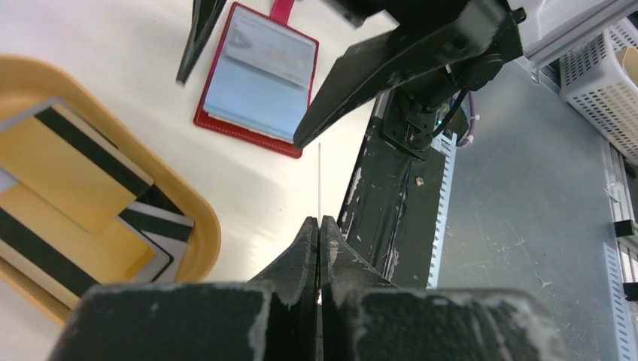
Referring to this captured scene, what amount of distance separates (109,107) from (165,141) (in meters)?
0.049

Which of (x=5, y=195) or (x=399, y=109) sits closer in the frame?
(x=5, y=195)

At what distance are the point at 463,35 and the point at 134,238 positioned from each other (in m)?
0.233

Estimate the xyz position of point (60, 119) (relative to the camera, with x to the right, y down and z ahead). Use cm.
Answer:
(-18.4, -4.3, 22.5)

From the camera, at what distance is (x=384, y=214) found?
0.345m

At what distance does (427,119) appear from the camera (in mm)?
418

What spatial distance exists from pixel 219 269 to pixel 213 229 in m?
0.042

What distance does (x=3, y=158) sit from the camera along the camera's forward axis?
20.3 centimetres

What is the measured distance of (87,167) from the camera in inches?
8.78

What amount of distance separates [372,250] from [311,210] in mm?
73

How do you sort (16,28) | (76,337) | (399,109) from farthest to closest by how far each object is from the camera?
(399,109), (16,28), (76,337)

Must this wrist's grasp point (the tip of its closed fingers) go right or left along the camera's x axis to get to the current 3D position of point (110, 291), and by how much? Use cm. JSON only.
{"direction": "left", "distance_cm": 2.0}

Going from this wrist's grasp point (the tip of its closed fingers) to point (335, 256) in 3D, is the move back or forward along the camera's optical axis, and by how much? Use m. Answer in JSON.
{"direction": "back", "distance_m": 0.054}

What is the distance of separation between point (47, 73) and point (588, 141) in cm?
83.0

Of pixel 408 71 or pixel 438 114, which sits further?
pixel 438 114

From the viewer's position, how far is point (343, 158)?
34.7cm

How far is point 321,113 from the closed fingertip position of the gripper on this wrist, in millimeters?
73

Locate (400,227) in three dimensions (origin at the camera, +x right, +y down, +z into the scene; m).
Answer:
(0.082, 0.049, 0.348)

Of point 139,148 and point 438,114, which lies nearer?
point 139,148

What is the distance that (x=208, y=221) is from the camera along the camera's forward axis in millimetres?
233

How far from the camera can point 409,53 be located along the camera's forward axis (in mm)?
152

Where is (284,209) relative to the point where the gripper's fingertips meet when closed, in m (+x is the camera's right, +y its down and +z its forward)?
(-0.034, 0.007, 0.147)

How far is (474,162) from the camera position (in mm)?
448

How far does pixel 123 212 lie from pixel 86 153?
1.89 inches

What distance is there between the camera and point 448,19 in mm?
135

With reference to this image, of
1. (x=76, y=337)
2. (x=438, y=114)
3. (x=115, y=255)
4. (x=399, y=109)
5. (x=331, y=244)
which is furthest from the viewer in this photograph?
(x=438, y=114)

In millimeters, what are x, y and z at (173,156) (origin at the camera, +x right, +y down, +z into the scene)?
(-124, -21, 266)
